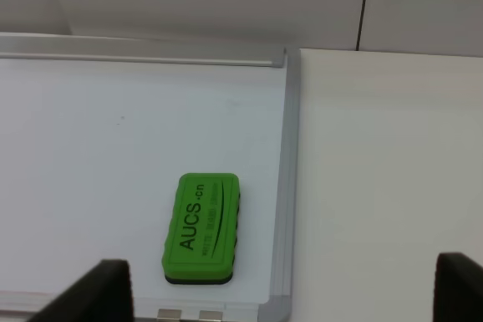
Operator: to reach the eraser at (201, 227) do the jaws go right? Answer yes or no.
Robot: No.
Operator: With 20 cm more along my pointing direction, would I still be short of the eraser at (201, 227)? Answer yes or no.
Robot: Yes.
